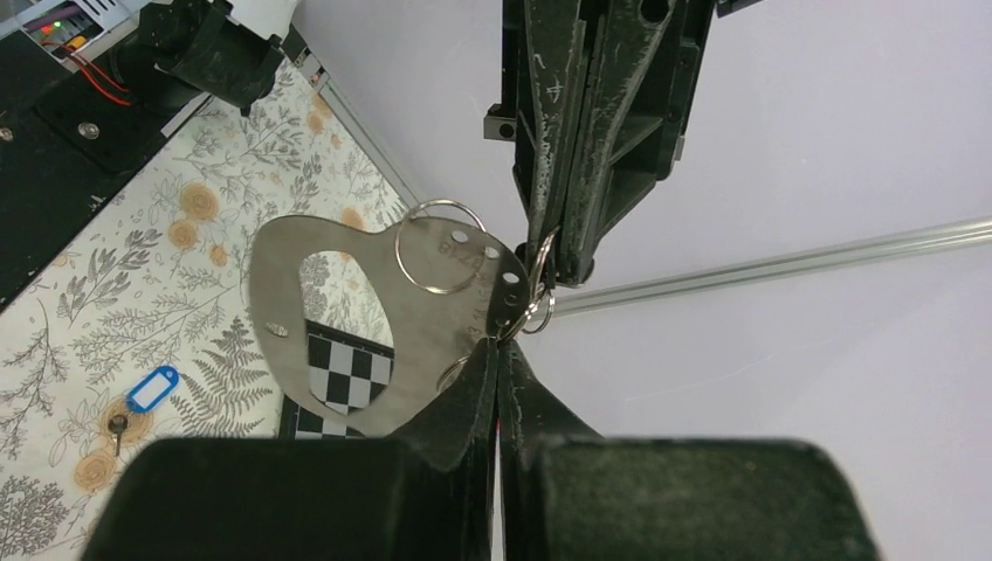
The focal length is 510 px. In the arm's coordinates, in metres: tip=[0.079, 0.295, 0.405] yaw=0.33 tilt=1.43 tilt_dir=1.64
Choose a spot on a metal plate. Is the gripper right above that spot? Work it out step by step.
Metal plate: at (439, 321)
Going straight down, the gripper lands at: (428, 359)
Gap right in the picture: about -0.008 m, ignoring height (the point only appears right of the landing spot because of the viewpoint)
Gap up in the picture: about 0.009 m
Picture right, in the arm's axes = (cos(yaw), sin(yaw)) = (cos(0.33), sin(0.33)) = (0.946, 0.324)
Picture up, in the arm's axes = (-sin(yaw), cos(yaw)) = (-0.324, 0.946)
Move = gap right * picture right + gap up * picture up = -0.008 * (0.946, 0.324) + 0.009 * (-0.324, 0.946) = (-0.010, 0.006) m
Goal = tip + move = (0.079, 0.295) + (-0.010, 0.006) = (0.069, 0.301) m
Length of the move = sqrt((-0.010)^2 + 0.006^2) = 0.012 m
Lined up (within 0.02 m)? 0.012 < 0.02, so yes
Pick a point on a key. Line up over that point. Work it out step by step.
Key: at (118, 421)
Going straight down, the gripper lands at: (428, 359)
Gap right in the picture: about 0.084 m, ignoring height (the point only appears left of the landing spot because of the viewpoint)
Gap up in the picture: about 0.018 m, ignoring height (the point only appears below the landing spot because of the viewpoint)
Picture right, in the arm's axes = (cos(yaw), sin(yaw)) = (cos(0.33), sin(0.33)) = (0.946, 0.324)
Picture up, in the arm's axes = (-sin(yaw), cos(yaw)) = (-0.324, 0.946)
Move = gap right * picture right + gap up * picture up = 0.084 * (0.946, 0.324) + 0.018 * (-0.324, 0.946) = (0.074, 0.044) m
Goal = tip + move = (0.079, 0.295) + (0.074, 0.044) = (0.153, 0.339) m
Length of the move = sqrt(0.074^2 + 0.044^2) = 0.086 m
Already lined up (within 0.02 m)? 0.086 >= 0.02, so no
